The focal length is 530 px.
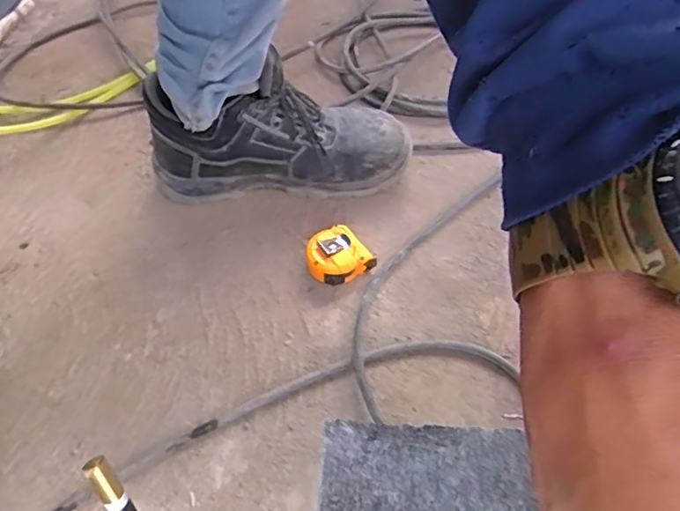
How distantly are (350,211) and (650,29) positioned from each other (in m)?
0.481

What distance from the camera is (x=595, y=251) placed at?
13.1 cm

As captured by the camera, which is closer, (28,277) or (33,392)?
(33,392)

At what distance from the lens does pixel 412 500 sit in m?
0.218

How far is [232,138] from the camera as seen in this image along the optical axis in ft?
1.714

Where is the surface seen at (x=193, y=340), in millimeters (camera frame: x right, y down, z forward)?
(-141, 82, 507)

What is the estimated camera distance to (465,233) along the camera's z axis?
1.902ft

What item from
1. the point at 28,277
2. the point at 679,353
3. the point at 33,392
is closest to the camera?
the point at 679,353

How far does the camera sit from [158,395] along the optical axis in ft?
1.570

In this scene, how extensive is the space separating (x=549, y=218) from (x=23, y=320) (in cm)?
53.5

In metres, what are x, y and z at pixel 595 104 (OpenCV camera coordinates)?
(0.067, -0.039, 0.138)

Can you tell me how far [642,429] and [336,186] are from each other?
486mm

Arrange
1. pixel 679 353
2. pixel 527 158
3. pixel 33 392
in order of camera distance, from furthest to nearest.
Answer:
pixel 33 392
pixel 527 158
pixel 679 353

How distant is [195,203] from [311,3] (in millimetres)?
459

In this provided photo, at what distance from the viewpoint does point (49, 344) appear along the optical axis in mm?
506

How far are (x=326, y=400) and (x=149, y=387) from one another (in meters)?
0.163

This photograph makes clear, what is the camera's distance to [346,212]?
604mm

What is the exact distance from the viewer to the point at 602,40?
5.08 inches

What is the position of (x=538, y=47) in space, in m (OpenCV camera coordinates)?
(0.052, -0.054, 0.138)

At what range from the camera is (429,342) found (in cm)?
50.1

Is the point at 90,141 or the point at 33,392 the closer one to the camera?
the point at 33,392

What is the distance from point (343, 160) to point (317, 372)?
227 mm
